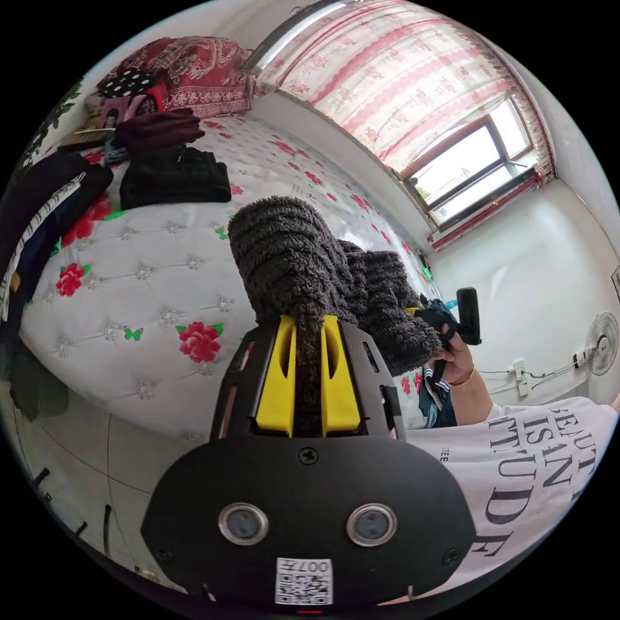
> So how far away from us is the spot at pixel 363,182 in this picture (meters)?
The camera is 1.596 m from the spot at pixel 363,182.
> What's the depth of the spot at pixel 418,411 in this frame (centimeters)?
It's 70.8 cm away.
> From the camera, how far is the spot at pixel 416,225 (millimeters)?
That's 1917 mm.
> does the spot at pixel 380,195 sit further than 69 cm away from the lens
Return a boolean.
True
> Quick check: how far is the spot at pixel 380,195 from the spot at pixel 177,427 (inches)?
The distance is about 91.8 in.
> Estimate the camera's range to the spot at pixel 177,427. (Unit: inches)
8.9 in, roughly.
